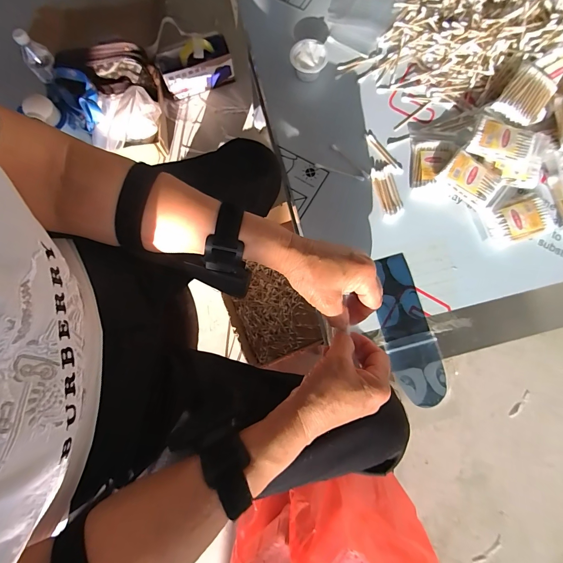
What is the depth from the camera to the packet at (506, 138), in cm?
42.0
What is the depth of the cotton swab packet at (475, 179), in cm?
41.9
